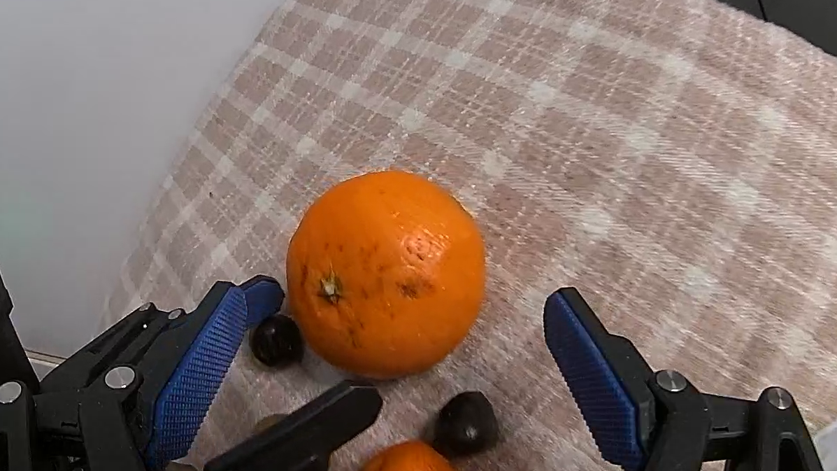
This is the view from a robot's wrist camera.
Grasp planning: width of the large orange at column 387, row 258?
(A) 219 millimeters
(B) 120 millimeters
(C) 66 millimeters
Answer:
(C) 66 millimeters
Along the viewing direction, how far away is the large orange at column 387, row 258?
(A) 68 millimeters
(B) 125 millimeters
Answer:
(B) 125 millimeters
